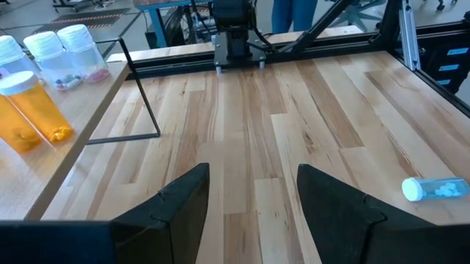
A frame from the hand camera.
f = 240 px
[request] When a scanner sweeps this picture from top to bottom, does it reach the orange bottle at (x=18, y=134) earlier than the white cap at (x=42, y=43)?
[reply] no
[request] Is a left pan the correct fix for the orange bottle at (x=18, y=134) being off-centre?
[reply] yes
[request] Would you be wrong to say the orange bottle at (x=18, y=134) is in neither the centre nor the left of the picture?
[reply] yes
